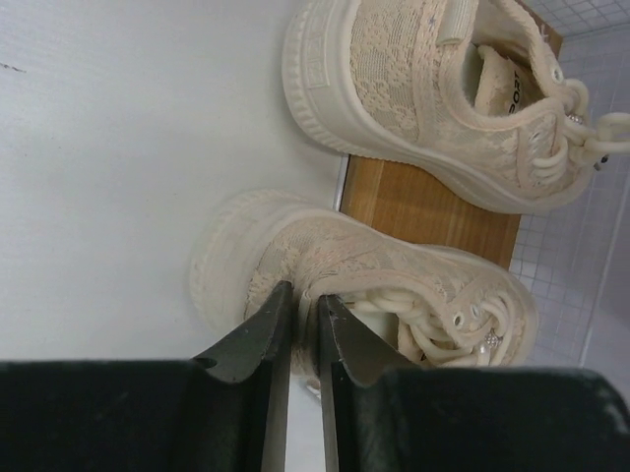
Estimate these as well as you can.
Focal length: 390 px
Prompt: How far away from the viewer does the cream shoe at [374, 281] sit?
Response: 14.2 cm.

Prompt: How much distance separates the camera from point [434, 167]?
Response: 23.4 cm.

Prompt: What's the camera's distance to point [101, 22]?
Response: 15.7 cm.

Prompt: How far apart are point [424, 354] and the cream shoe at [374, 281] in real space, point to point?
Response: 6.7 cm.

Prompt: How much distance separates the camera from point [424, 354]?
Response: 18.5 cm.

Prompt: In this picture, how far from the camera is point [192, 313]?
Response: 20.1 cm.

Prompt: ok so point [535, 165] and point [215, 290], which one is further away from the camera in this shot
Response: Point [535, 165].

